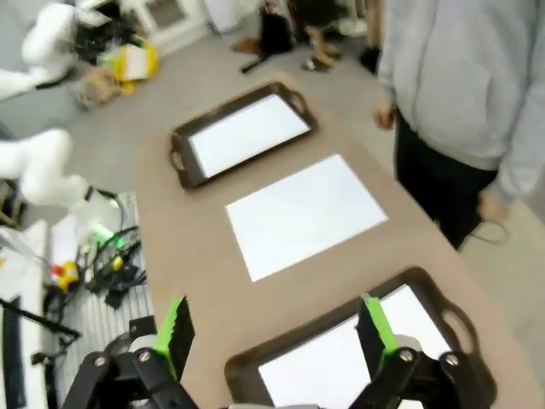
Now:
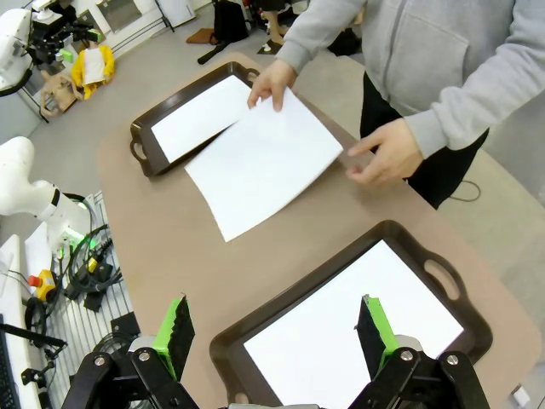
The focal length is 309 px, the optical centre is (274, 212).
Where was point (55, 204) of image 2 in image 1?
[87, 200]
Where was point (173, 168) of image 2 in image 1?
[210, 182]
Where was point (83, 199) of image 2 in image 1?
[115, 197]
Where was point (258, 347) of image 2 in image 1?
[273, 375]
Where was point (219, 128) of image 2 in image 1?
[259, 149]
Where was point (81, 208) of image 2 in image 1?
[113, 206]
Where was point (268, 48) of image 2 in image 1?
[313, 67]
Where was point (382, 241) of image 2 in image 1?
[406, 285]
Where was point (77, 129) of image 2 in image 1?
[115, 122]
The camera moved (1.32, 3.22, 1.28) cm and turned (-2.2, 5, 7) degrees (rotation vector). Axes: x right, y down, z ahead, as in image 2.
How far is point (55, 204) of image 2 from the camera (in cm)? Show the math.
Same point in image 1: (87, 200)
Lens distortion: too large to triangulate
Depth ≈ 76.2 cm
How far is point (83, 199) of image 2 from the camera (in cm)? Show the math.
Same point in image 1: (115, 197)
Lens distortion: too large to triangulate
Depth ≈ 93.2 cm
